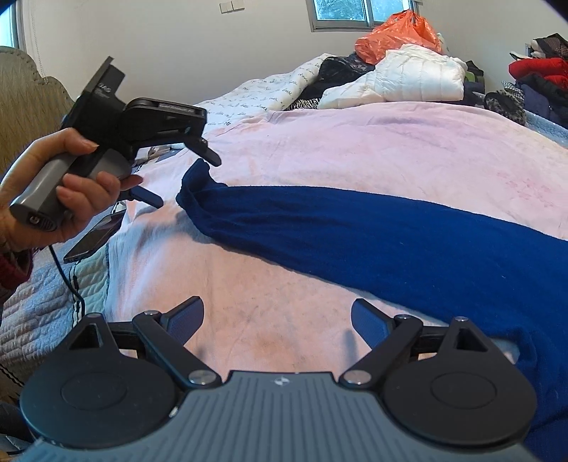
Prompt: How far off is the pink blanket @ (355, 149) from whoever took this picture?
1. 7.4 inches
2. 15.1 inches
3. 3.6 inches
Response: 2. 15.1 inches

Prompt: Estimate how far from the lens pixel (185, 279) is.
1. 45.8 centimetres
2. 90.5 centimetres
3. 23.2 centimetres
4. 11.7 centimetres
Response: 3. 23.2 centimetres

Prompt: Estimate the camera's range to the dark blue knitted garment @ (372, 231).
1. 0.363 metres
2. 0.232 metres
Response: 2. 0.232 metres

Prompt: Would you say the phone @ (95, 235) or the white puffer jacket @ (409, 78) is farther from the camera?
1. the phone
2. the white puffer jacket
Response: 2. the white puffer jacket

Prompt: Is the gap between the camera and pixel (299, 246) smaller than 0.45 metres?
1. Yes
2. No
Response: 1. Yes

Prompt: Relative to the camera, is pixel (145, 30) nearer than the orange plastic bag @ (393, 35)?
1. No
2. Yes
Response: 1. No

